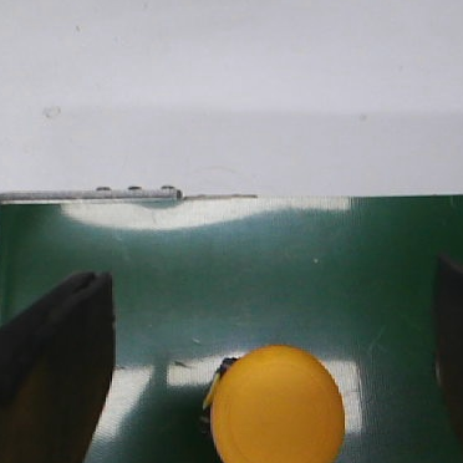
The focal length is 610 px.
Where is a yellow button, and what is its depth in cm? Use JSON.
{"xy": [278, 403], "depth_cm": 16.1}
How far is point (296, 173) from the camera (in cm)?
34.7
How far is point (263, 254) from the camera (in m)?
0.26
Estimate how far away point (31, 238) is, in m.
0.25
